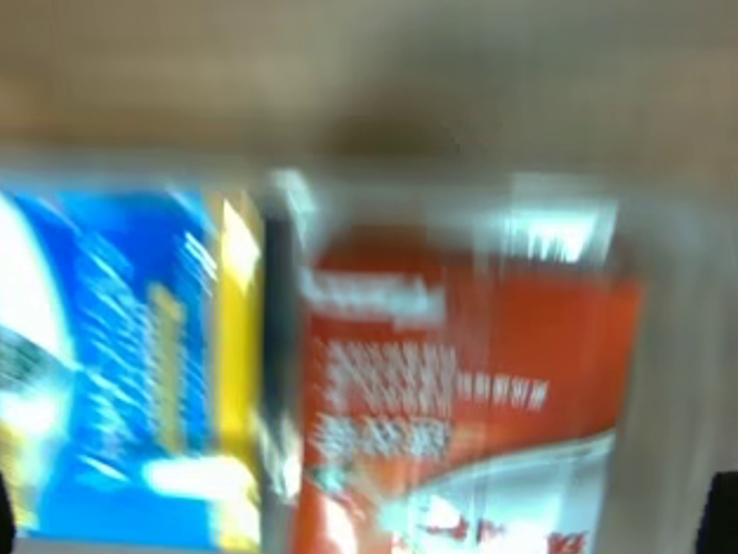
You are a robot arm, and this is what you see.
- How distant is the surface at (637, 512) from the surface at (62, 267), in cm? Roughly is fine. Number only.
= 20
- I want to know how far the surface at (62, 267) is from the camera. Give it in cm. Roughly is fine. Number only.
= 22
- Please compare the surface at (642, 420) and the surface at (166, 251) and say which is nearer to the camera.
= surface at (166, 251)
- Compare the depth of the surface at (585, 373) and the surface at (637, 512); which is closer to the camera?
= surface at (585, 373)
